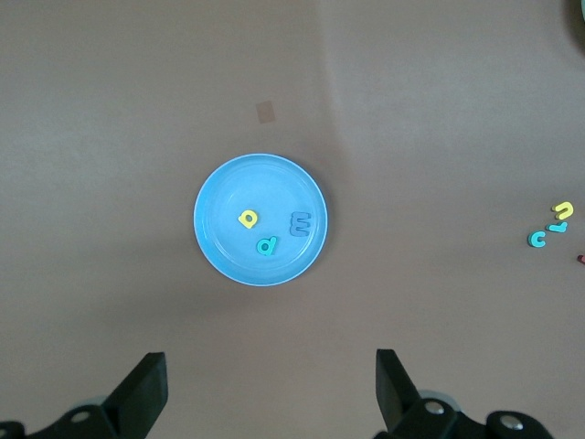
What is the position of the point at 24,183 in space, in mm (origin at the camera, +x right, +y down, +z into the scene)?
(-419, -62, 542)

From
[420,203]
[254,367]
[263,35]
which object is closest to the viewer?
[263,35]

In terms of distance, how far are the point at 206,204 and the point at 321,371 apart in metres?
0.330

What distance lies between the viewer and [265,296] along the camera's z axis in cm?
56.5

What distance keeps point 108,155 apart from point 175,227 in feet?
0.482

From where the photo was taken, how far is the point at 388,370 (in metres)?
0.129

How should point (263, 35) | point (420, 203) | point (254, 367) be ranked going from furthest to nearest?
1. point (254, 367)
2. point (420, 203)
3. point (263, 35)

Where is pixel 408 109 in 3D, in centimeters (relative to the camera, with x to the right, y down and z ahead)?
(16.5, -16.7, 51.7)

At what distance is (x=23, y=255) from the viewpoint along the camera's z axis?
56.0 centimetres

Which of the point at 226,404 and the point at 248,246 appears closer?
the point at 248,246

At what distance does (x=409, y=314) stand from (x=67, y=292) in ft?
1.815

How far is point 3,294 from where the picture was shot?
1.873 feet

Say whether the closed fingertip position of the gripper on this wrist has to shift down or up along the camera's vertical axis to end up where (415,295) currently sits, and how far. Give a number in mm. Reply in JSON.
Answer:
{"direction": "down", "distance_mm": 53}

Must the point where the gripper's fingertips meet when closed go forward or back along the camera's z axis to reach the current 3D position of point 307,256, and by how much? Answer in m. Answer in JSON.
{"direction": "forward", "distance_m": 0.374}

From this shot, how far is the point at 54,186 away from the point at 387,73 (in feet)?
1.738

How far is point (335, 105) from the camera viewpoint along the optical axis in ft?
1.696

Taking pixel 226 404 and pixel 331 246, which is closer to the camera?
pixel 331 246

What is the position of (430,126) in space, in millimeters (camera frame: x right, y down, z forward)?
(199, -143, 520)

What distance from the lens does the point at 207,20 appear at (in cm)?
50.0

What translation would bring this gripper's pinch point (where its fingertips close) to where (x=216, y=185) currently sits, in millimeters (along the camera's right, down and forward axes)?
(-107, -119, 359)

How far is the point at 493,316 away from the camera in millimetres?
565

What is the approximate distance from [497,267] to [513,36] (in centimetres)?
34.0

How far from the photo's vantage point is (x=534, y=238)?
53.9 centimetres

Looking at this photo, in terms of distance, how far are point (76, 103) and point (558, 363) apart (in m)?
0.861

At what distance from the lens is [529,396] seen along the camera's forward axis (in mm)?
586

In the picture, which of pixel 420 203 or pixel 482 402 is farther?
pixel 482 402

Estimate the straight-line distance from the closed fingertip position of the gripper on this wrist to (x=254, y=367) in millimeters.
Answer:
460
